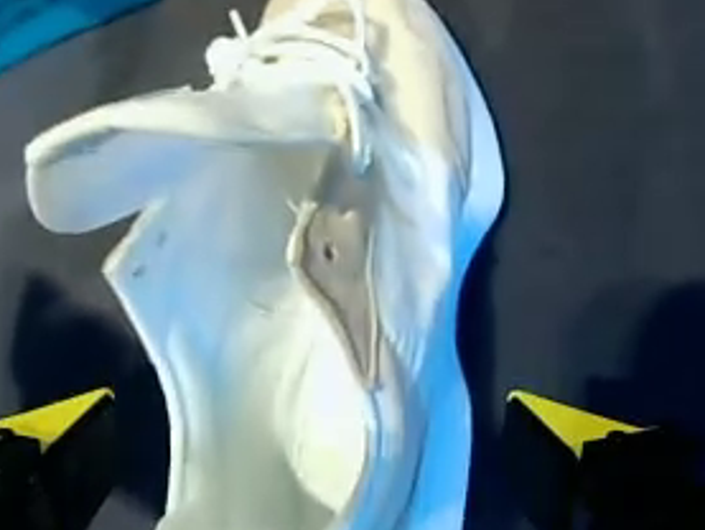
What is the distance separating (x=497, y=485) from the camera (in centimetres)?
21.1

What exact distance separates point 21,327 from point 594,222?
43.6 centimetres

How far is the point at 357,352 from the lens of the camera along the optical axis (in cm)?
14.5

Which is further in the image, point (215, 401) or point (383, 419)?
point (215, 401)

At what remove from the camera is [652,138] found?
199 mm

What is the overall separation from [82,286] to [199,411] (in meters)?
0.228

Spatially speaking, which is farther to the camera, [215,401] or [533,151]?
[533,151]

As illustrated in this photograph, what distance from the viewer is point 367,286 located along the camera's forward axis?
0.492 ft

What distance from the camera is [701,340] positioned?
18.0 centimetres

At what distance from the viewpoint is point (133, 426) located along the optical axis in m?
0.314

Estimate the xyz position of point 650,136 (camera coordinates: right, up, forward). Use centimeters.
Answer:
(12.8, 5.1, 20.0)

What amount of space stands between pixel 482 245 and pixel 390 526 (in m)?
0.124

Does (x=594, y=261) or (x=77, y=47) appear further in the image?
(x=77, y=47)

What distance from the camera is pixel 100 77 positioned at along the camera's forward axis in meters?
0.396

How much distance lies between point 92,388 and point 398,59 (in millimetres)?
296

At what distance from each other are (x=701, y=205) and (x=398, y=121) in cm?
13.1

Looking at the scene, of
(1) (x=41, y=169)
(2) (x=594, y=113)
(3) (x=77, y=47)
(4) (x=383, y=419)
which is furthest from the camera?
(3) (x=77, y=47)

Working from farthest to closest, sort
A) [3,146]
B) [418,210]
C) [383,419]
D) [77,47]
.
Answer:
[3,146]
[77,47]
[418,210]
[383,419]

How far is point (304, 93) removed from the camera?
161 millimetres

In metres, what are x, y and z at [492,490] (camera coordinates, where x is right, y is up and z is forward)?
(0.061, -0.097, 0.211)

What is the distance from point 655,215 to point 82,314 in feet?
1.190

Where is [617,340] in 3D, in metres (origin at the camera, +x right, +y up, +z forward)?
(0.107, -0.032, 0.197)

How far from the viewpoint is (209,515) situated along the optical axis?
167 millimetres
